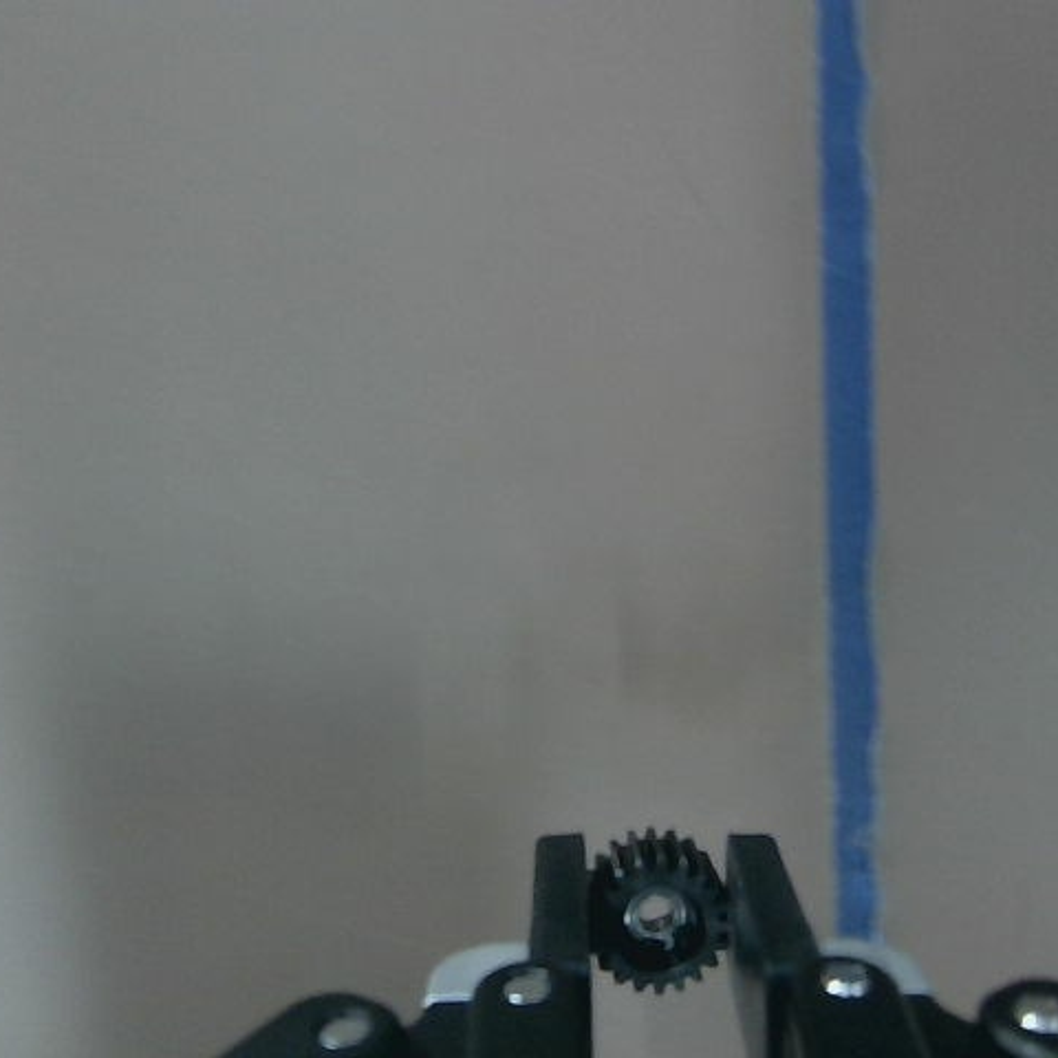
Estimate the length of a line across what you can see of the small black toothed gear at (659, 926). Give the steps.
Actual size: about 2.3 cm
Endpoints: (659, 836), (659, 992)
Apparent size = 992 - 836 = 156 px
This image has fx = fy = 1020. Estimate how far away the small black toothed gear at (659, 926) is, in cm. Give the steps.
Depth = focal length * actual size / apparent size = 1020 * 2.3 / 156 = 15.0 cm
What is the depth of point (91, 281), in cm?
19.5
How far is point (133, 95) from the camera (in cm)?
19.3
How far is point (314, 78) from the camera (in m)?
0.195
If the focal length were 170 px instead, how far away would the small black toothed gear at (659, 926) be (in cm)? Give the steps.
Depth = focal length * actual size / apparent size = 170 * 2.3 / 156 = 2.5 cm
